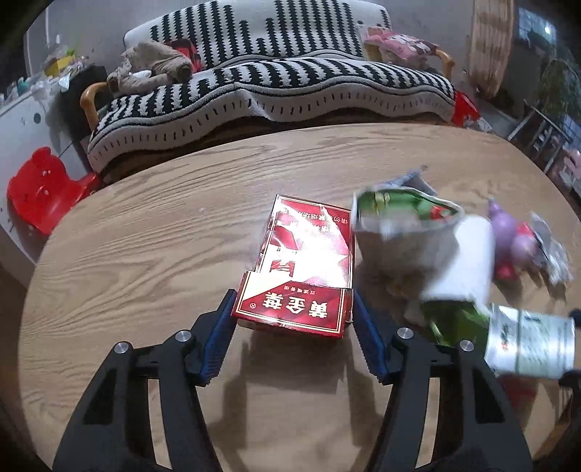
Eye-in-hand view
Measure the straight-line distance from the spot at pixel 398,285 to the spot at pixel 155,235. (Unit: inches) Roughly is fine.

9 inches

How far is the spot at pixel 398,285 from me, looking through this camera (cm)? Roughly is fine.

13 centimetres

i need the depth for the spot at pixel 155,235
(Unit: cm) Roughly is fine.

20 centimetres

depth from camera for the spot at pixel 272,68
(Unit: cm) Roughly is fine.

62 centimetres

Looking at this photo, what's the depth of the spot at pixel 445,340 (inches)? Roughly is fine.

4 inches

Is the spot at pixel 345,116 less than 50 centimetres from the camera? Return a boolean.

false

